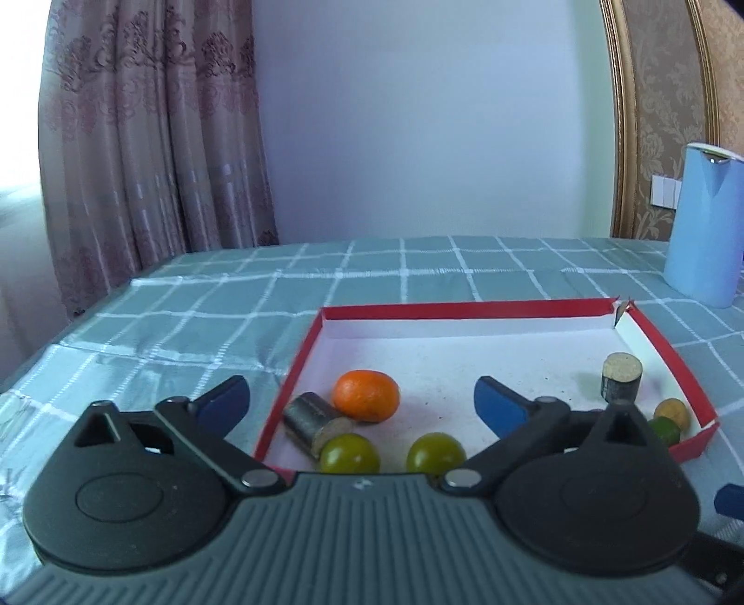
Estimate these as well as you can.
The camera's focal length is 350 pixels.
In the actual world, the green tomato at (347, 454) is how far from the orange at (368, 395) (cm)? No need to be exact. approx. 5 centimeters
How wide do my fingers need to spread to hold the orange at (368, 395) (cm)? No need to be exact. approx. 4 centimeters
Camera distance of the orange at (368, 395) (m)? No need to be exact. approx. 0.21 meters
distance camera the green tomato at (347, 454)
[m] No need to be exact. approx. 0.17 meters
